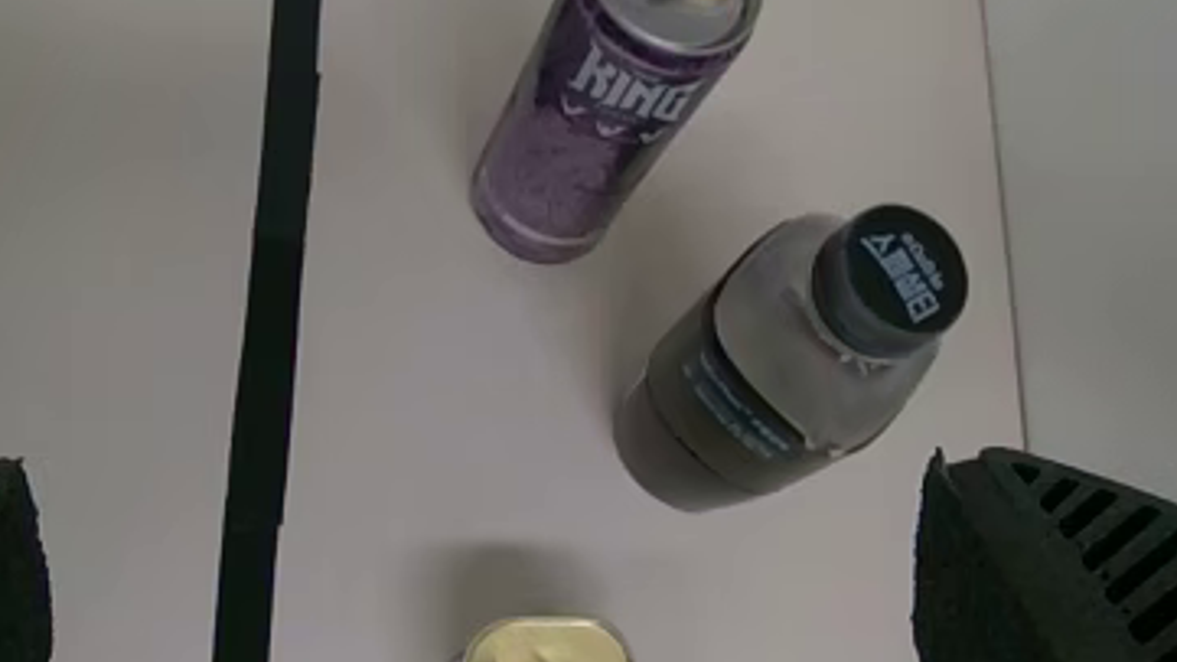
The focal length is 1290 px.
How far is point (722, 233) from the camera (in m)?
0.53
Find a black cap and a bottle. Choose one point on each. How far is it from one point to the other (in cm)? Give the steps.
Black cap: pixel (885, 278), depth ≈ 34.3 cm
Bottle: pixel (800, 360), depth ≈ 36.7 cm
Gap in the image plane ≈ 2.8 cm
Depth gap = 36.7 - 34.3 = 2.4 cm
Total distance = sqrt(gap in the image plane^2 + depth gap^2) = sqrt(2.8^2 + 2.4^2) = 3.7 cm
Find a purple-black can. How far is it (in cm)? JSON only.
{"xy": [653, 11], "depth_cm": 36.5}
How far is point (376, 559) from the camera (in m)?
0.45
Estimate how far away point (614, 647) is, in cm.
41.4
